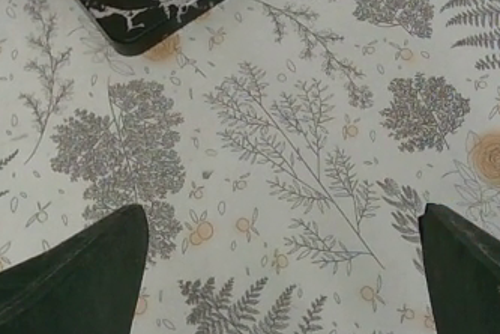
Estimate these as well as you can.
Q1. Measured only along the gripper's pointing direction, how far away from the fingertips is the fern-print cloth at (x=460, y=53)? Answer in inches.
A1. 9.5

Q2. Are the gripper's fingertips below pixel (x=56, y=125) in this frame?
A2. yes

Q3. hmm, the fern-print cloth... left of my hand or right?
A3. right

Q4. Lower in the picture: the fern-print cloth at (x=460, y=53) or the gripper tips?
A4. the gripper tips

